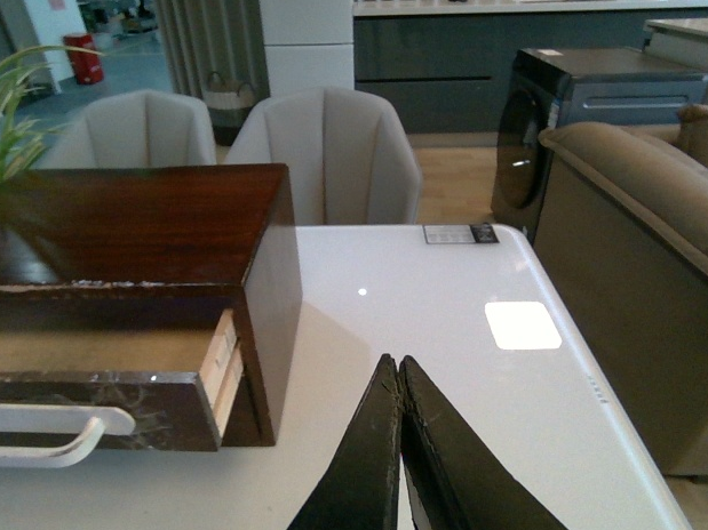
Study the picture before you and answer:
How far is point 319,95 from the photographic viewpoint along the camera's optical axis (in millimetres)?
987

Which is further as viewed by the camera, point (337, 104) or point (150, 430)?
point (337, 104)

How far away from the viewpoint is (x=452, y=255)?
81.2 cm

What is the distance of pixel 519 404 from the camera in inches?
20.93

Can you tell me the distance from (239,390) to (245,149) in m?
0.635

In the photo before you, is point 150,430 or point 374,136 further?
point 374,136

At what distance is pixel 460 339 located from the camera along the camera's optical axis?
2.052ft

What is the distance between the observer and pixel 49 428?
29.4cm

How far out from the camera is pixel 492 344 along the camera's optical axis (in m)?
0.619

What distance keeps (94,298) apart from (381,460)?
36.7cm

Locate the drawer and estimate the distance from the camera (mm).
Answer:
(108, 401), 299 mm

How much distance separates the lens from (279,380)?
19.11 inches

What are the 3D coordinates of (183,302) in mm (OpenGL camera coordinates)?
(-138, -30, -370)

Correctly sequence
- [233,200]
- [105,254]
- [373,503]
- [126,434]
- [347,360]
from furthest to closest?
[347,360] → [233,200] → [105,254] → [126,434] → [373,503]

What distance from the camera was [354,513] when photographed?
59mm

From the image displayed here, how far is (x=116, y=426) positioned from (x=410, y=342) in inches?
15.62

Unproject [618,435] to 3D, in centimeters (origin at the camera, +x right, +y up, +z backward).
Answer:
(29.3, -19.0, -49.5)

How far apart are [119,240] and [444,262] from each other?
1.732ft
